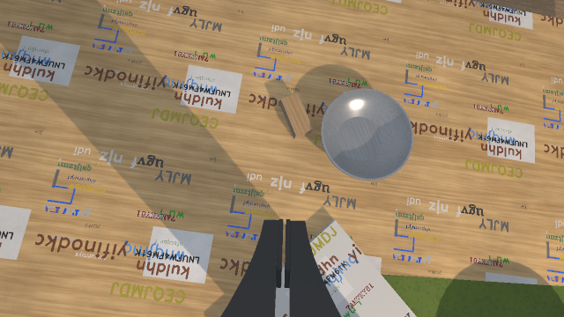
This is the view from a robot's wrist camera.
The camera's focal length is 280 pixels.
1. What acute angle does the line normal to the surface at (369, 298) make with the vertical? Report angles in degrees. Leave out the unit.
0
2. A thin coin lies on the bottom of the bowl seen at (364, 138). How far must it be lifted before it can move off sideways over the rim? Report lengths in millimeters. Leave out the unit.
21
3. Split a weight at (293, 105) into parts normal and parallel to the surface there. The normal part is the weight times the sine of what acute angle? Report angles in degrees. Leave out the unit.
90
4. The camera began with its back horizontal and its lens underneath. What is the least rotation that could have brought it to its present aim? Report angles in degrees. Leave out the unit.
11
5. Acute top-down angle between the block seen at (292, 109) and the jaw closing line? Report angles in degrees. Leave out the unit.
66
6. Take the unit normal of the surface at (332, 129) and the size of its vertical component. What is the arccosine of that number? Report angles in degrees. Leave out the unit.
32
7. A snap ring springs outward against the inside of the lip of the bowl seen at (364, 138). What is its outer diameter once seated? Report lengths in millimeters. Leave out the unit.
85
